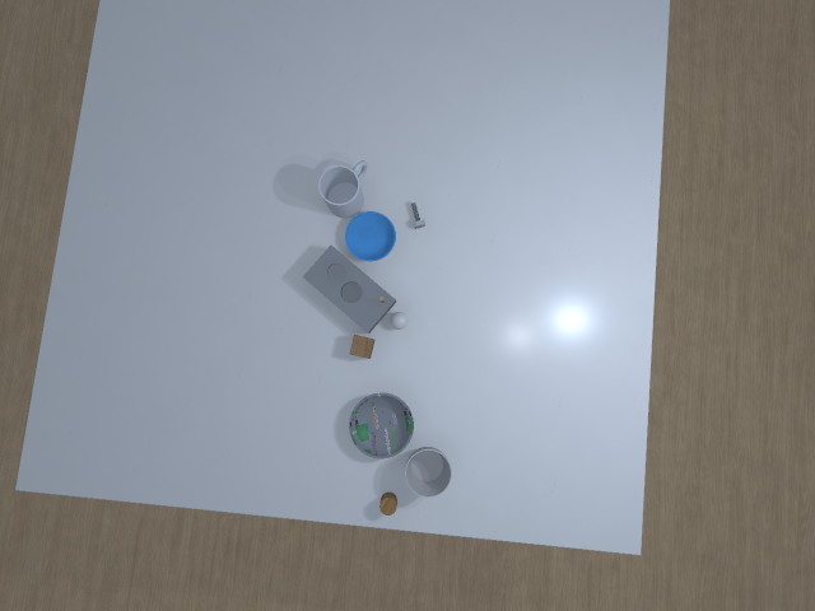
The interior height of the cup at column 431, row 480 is 2.3 inches.
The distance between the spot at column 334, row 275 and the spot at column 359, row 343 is 5.4 inches.
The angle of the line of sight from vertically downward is 5 degrees.
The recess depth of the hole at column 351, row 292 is 0.4 inches.
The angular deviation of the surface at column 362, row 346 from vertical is 90 degrees.
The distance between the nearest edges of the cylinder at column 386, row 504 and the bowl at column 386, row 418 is 2.7 inches.
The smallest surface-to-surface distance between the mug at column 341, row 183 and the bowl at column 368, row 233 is 0.3 inches.
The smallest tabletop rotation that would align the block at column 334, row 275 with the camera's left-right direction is 40 degrees.
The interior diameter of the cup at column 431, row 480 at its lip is 3.1 inches.
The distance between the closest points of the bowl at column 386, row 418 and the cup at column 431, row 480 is 0.6 inches.
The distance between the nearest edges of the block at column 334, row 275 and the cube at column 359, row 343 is 0.3 inches.
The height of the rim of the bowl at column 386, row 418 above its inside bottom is 1.1 inches.
